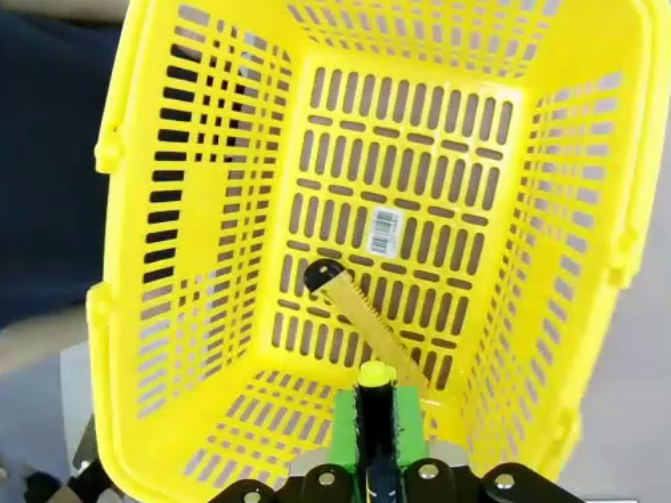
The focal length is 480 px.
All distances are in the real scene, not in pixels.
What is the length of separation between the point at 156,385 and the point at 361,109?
266mm

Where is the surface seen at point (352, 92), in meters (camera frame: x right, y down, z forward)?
(0.013, -0.133, 0.386)

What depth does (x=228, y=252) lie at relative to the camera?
14.21 inches

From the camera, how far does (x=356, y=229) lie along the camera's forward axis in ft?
1.317

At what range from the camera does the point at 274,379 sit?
41.6 cm

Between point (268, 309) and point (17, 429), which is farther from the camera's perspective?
point (17, 429)

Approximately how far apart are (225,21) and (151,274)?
0.166m

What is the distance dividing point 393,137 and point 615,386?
0.300m

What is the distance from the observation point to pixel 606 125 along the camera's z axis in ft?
0.684

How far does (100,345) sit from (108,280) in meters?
0.039

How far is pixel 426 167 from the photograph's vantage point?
15.04 inches

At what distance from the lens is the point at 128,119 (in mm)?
233

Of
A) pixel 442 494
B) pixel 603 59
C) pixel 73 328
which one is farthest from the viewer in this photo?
pixel 73 328

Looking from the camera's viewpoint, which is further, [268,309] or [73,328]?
[73,328]

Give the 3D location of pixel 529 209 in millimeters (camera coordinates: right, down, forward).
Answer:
(134, -31, 315)

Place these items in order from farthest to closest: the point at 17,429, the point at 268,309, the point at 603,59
1. the point at 17,429
2. the point at 268,309
3. the point at 603,59

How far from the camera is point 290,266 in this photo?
1.379ft

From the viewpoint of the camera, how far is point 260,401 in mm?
381

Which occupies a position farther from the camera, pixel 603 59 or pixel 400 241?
pixel 400 241

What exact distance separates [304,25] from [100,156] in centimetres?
18.6

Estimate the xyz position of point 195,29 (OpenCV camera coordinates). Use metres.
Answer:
(-0.082, -0.130, 0.254)

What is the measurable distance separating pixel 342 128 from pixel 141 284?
0.209 m

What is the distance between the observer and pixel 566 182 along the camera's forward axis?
25.4cm
